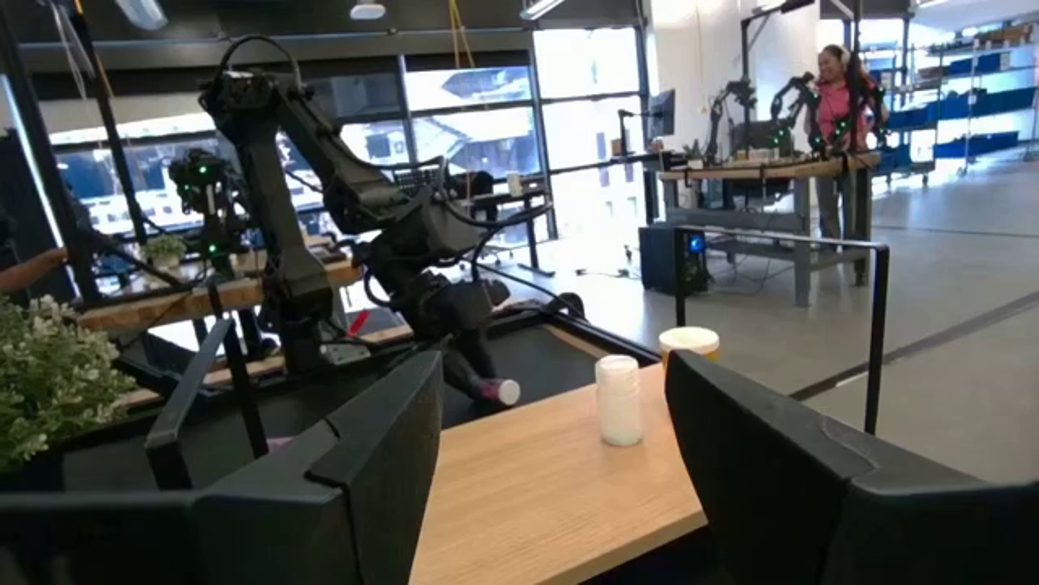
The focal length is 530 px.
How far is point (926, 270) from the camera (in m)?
3.151
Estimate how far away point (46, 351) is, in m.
0.479
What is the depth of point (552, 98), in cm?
365.9
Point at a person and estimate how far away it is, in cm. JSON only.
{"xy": [838, 90], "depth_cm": 271.9}
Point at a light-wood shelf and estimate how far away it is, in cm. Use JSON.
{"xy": [552, 486], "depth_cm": 38.5}
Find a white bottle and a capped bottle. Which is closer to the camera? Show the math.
White bottle: at (617, 400), depth ≈ 42.3 cm
Capped bottle: at (507, 392), depth ≈ 62.7 cm
Depths: 42.3 < 62.7
Closer to the camera: white bottle
